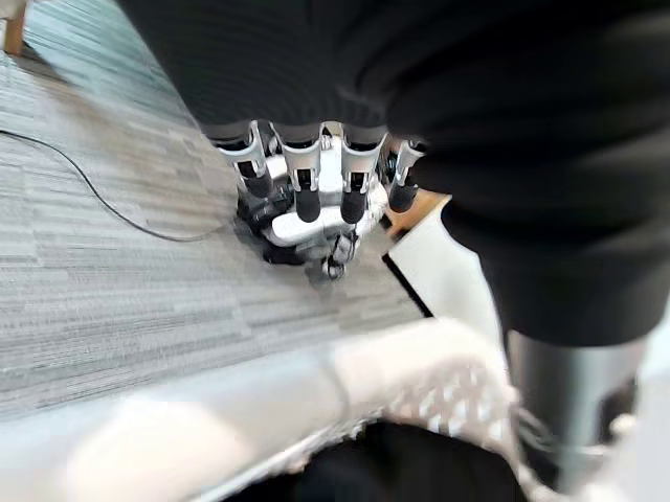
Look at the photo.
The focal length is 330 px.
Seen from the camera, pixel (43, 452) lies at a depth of 11 centimeters.
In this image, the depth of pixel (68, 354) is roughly 52 centimeters.
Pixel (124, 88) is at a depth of 95 centimeters.
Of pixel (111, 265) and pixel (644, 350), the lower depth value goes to pixel (644, 350).
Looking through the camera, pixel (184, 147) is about 97 centimeters away.
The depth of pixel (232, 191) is 99 centimeters.
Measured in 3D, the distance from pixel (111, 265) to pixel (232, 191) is 42 centimeters.
